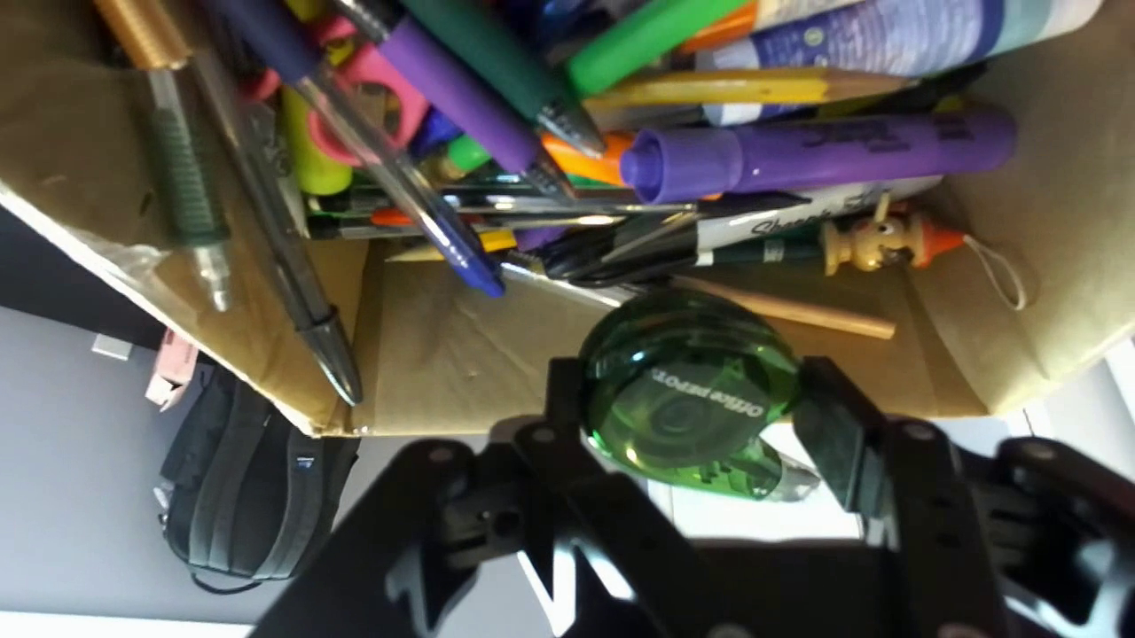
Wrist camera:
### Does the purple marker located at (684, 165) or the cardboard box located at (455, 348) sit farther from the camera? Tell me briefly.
Probably the cardboard box.

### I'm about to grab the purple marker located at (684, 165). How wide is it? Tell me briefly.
Probably around 1.6 cm.

